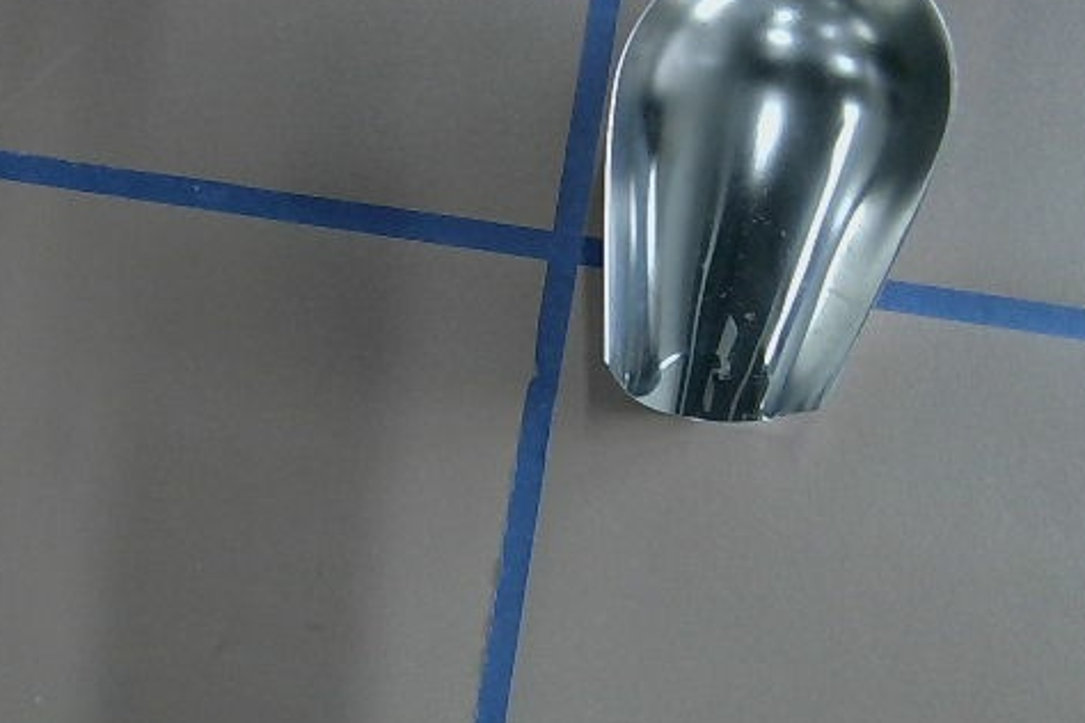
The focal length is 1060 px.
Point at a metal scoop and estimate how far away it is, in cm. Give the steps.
Location: (781, 99)
Opposite edges: (623, 50), (934, 154)
Apparent size = √((934 − 623)² + (154 − 50)²) = 328 px
Actual size ≈ 9.5 cm
Depth = focal length × actual size ÷ apparent size = 1060 × 9.5 ÷ 328 = 30.7 cm
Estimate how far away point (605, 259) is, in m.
0.352
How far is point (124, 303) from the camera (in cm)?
36.3
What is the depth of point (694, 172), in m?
0.325
